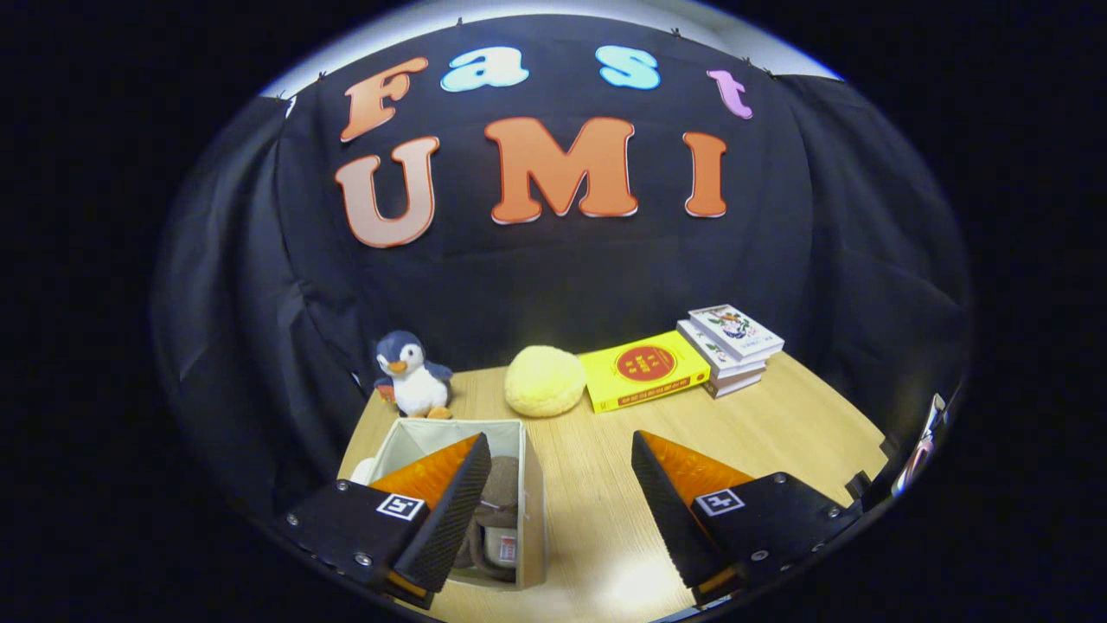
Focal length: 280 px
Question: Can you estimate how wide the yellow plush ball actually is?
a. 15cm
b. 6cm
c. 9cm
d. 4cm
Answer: a.

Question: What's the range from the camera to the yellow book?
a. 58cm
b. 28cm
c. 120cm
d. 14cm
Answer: a.

